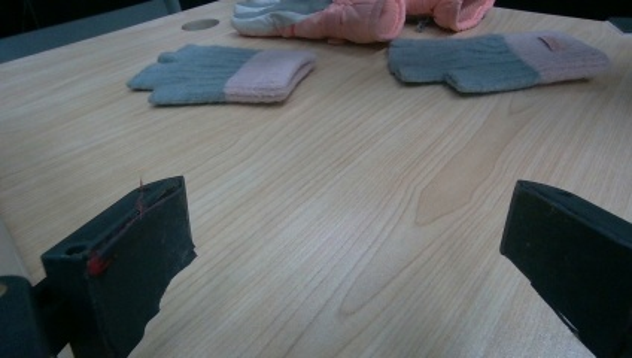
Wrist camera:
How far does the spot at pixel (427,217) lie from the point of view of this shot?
16 centimetres
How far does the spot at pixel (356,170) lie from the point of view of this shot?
19 centimetres
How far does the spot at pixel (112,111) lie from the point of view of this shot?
26 centimetres
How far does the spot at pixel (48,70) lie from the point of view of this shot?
34 centimetres
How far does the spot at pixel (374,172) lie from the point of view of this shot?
19 centimetres
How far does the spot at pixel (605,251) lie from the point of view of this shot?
6 centimetres
